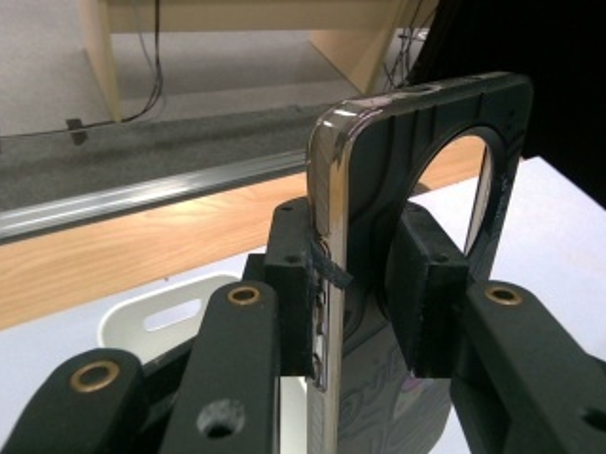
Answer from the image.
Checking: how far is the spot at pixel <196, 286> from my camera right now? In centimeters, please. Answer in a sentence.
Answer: The estimated depth of the spot at pixel <196, 286> from the camera is 37.7 cm.
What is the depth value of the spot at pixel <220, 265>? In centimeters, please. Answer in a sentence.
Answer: The camera is separated from the spot at pixel <220, 265> by 39.9 cm.
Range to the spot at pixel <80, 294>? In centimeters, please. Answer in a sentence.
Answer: Looking through the camera, the spot at pixel <80, 294> is about 37.0 cm away.
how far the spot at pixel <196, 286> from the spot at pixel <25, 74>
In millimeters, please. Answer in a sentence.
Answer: Taking depth into account, the spot at pixel <196, 286> and the spot at pixel <25, 74> are 1724 mm apart.
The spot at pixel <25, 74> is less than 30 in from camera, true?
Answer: no
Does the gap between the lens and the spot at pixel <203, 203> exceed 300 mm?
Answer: yes
